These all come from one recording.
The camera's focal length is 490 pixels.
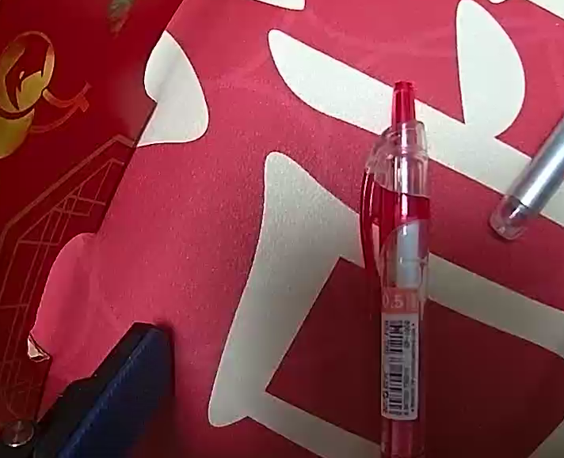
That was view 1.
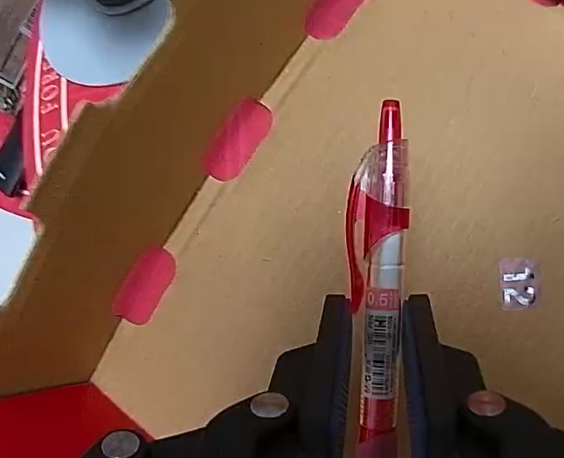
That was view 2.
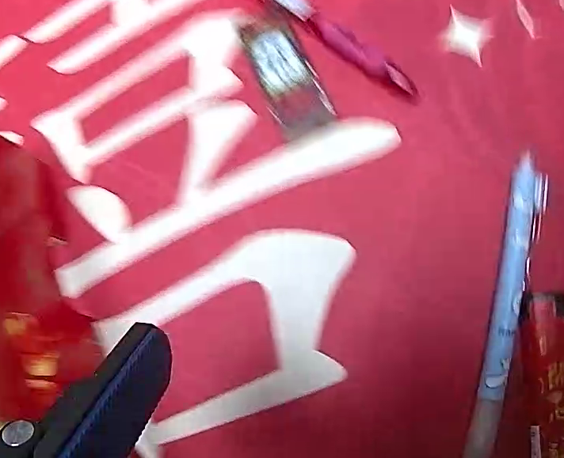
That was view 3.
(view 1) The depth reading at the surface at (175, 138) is 0.12 m.
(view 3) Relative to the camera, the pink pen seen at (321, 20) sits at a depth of 0.21 m.
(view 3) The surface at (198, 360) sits 0.19 m from the camera.
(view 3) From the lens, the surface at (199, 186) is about 0.20 m away.
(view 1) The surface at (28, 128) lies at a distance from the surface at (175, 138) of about 0.04 m.
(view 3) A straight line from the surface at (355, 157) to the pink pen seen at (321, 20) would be 0.07 m long.
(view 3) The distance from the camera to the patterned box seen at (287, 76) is 0.20 m.
